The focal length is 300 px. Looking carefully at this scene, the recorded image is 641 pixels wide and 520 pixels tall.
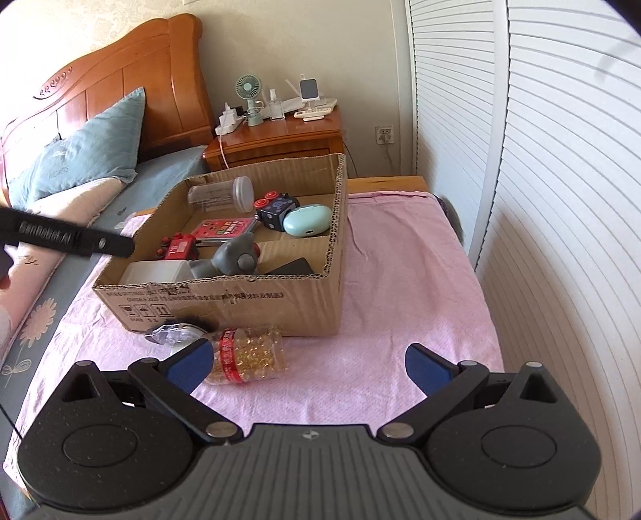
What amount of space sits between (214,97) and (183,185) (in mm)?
929

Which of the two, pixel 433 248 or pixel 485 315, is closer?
pixel 485 315

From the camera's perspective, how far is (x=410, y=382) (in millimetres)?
218

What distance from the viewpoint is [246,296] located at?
22.8cm

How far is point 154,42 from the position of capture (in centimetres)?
80.3

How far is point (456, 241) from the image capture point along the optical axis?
0.332 meters

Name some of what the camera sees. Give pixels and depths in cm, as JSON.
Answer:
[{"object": "pink textured cloth", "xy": [401, 280], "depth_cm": 29.7}]

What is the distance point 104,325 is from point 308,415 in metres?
0.294

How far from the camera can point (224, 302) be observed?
23.6 cm

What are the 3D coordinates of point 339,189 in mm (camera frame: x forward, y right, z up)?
(300, 28, 89)

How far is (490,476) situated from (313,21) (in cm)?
134.1

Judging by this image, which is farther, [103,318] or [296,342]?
[103,318]

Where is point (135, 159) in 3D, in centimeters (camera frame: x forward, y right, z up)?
(91.5, -66.0, 43.4)

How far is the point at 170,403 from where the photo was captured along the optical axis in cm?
6.4

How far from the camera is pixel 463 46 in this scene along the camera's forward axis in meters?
0.495

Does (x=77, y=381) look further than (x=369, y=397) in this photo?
No

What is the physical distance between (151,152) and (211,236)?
1.015m

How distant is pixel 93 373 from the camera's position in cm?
7.0
